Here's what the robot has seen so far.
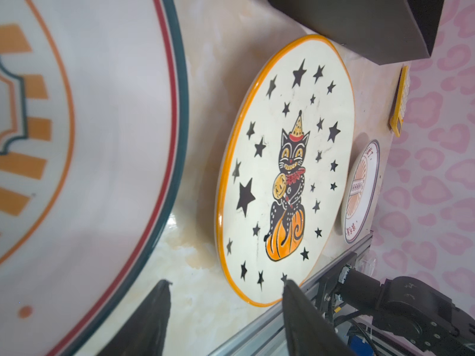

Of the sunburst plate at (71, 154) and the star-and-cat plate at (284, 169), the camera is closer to the sunburst plate.
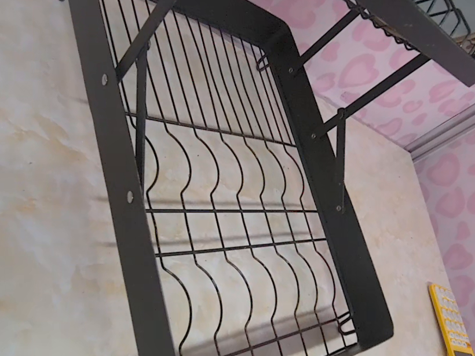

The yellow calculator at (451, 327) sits 62.5 centimeters from the camera.
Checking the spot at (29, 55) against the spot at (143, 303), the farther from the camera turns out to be the spot at (29, 55).
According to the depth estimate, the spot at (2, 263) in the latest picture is 27.1 centimeters from the camera.
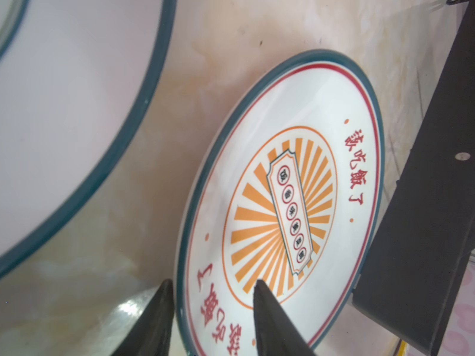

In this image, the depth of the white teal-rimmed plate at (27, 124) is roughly 4.6 centimeters.
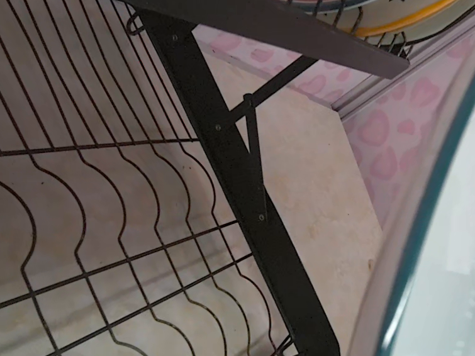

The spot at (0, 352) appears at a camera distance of 27.2 centimeters.
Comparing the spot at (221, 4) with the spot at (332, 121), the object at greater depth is the spot at (332, 121).
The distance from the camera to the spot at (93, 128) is 39.1 centimeters.
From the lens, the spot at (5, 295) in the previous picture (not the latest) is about 5.7 centimeters away.
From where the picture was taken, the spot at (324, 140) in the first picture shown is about 22.9 centimeters away.
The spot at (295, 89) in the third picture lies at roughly 11.4 centimeters from the camera.
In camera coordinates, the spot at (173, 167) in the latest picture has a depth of 42.8 centimeters.
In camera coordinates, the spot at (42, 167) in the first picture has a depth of 6.9 centimeters.
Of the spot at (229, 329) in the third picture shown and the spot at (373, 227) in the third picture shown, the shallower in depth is the spot at (229, 329) in the third picture shown.
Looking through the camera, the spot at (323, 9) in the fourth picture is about 21.2 centimeters away.
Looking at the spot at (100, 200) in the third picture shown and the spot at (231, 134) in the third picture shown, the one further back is the spot at (231, 134) in the third picture shown.
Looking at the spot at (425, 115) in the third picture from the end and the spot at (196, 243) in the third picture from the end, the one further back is the spot at (425, 115) in the third picture from the end.
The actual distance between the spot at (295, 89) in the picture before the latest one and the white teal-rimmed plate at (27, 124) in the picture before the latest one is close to 11.4 centimeters.
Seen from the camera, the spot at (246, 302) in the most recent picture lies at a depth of 41.7 centimeters.
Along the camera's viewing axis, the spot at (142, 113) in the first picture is 8.1 centimeters out.
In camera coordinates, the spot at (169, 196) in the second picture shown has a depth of 38.5 centimeters.
